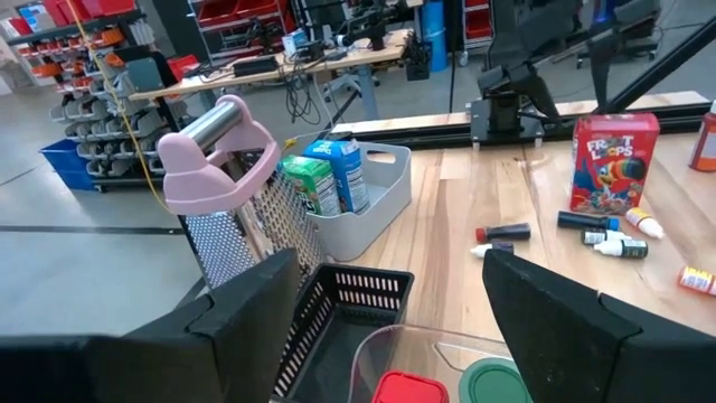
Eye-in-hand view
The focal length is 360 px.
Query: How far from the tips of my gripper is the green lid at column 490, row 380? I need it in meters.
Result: Something like 0.150 meters.
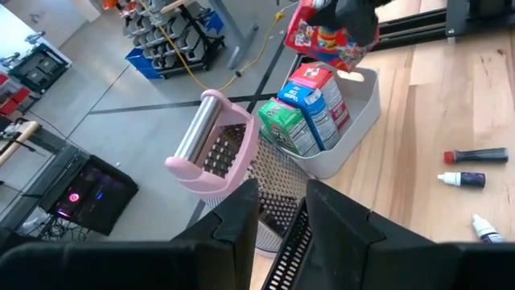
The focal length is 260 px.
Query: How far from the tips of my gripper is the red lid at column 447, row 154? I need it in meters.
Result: Something like 0.359 meters.
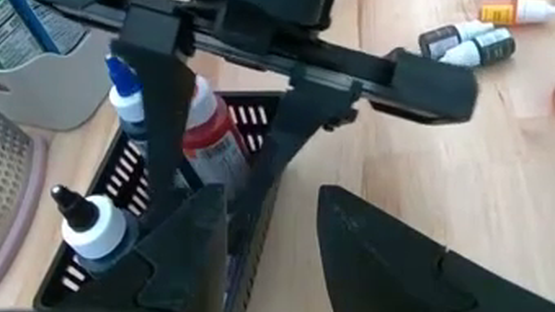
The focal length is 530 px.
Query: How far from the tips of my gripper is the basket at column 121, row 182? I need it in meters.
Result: Something like 0.248 meters.
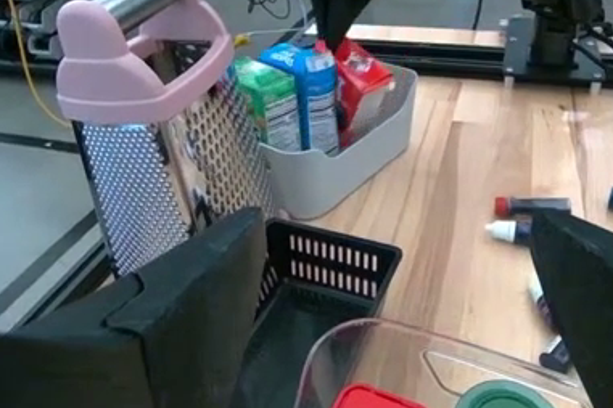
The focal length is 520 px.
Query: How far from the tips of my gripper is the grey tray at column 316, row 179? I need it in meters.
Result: Something like 0.357 meters.
